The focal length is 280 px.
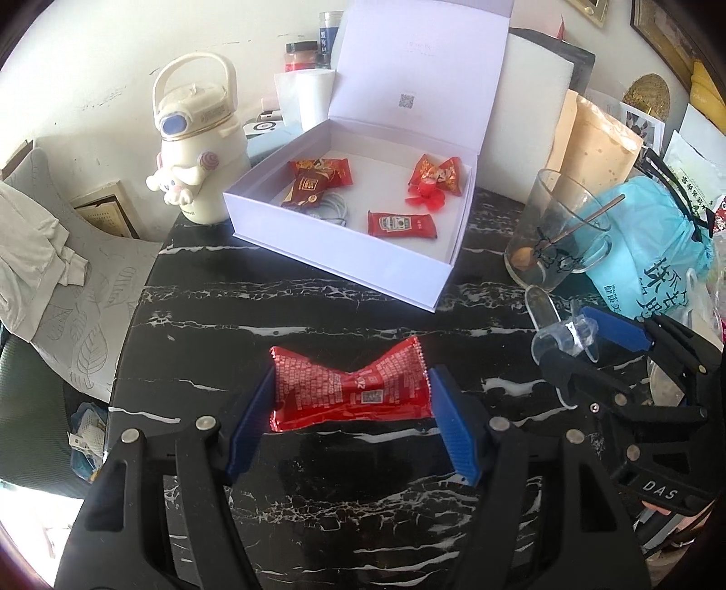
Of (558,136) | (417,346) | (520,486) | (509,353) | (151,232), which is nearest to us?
(520,486)

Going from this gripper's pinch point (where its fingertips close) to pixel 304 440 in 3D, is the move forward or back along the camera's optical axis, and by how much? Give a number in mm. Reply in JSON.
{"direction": "forward", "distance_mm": 41}

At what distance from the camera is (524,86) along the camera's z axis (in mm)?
236

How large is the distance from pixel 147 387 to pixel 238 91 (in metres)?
0.574

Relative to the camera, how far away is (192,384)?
0.618 feet

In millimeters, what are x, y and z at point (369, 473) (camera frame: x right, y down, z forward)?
(11, 123, 160)

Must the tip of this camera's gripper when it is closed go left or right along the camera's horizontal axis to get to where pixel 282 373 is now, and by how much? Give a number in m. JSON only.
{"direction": "left", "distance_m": 0.029}

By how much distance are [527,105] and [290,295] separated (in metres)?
0.377

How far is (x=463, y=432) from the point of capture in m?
0.070

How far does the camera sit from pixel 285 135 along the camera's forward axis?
0.376m

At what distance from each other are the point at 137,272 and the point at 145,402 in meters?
0.605

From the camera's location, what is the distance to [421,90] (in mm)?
287

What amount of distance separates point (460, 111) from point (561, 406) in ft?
1.153

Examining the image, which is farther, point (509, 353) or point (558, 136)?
point (558, 136)

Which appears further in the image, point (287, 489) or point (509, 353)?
point (509, 353)

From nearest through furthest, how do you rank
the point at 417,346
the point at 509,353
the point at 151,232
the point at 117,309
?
the point at 417,346 → the point at 509,353 → the point at 117,309 → the point at 151,232

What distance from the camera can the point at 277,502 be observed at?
14.4cm

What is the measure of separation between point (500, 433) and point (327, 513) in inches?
5.67

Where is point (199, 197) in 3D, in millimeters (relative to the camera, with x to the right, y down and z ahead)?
(-158, -97, 244)

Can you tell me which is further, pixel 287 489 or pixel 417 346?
pixel 287 489

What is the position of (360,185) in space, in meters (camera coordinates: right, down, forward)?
(0.008, -0.133, 0.335)

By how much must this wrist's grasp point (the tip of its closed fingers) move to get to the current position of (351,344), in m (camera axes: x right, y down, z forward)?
(-0.001, 0.007, 0.086)

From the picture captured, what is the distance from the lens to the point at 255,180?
271mm

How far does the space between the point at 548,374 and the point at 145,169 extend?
0.881m

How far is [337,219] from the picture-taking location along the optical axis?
10.90 inches

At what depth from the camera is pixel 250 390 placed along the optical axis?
0.086 m

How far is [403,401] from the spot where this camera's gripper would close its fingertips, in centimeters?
3.3
